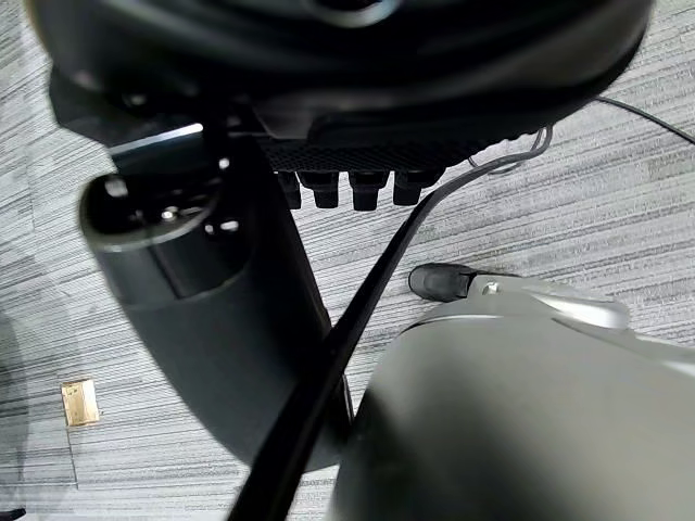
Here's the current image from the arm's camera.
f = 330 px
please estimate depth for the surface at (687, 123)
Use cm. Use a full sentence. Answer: From the viewpoint of this photo, the surface at (687, 123) is 49 cm away.
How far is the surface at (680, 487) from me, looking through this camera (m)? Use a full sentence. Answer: From where the picture was taken, the surface at (680, 487) is about 0.06 m away.
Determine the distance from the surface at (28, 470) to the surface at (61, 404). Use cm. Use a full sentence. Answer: The surface at (61, 404) lies at a distance from the surface at (28, 470) of about 25 cm.
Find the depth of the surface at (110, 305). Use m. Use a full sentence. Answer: From the viewpoint of this photo, the surface at (110, 305) is 0.82 m away.
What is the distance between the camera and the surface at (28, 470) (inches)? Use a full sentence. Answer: From where the picture was taken, the surface at (28, 470) is about 36 in away.
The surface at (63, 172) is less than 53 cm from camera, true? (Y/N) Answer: N
